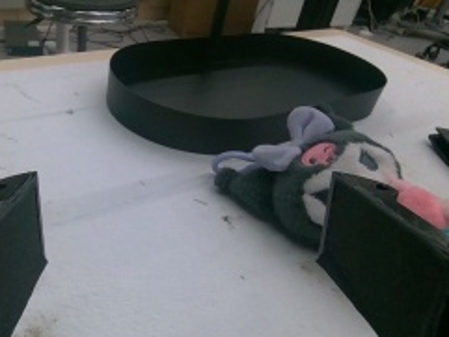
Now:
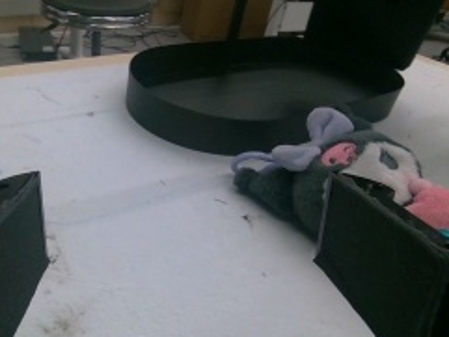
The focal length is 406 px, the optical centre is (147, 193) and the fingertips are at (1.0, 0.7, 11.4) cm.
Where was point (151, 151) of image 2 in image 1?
[131, 151]
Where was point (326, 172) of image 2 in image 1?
[307, 172]
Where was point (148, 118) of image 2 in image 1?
[128, 116]
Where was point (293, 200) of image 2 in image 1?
[273, 200]
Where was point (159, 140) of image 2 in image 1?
[139, 139]
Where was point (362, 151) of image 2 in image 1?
[342, 152]
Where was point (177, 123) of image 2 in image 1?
[158, 122]
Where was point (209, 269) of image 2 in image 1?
[187, 272]
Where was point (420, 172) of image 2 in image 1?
[399, 172]
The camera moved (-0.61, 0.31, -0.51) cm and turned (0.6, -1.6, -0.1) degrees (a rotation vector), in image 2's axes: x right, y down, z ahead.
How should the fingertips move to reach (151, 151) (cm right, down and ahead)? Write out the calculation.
Match in image 1: (131, 151)
Lens distortion: small
Without the rotation = (131, 151) rotated by (-0.6, 1.6, 0.1) degrees = (142, 155)
Disparity in x = 142 - 151 = -9 px, too small to triangulate
Estimated depth ~ 29.1 cm
Right of the camera = (x - centre x) * depth / focal length = (151 - 147) * 29.1 / 406 = 0.3 cm
Down from the camera = (y - centre y) * depth / focal length = (151 - 193) * 29.1 / 406 = -3.0 cm
From the fingertips = (right, down, depth) - fingertips = (0.3, -3.0, 29.1) - (1.0, 0.7, 11.4) = (-0.7, -3.7, 17.7) cm
Between the fingers? no
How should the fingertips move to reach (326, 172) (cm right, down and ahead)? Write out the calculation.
Match in image 1: (307, 172)
Lens distortion: small
Without the rotation = (307, 172) rotated by (-0.6, 1.6, 0.1) degrees = (320, 176)
Disparity in x = 320 - 326 = -6 px, too small to triangulate
Estimated depth ~ 21.7 cm
Right of the camera ~ 9.7 cm
Down from the camera ~ -1.2 cm
From the fingertips = (right, down, depth) - fingertips = (9.7, -1.2, 21.7) - (1.0, 0.7, 11.4) = (8.7, -1.9, 10.3) cm
Between the fingers? no
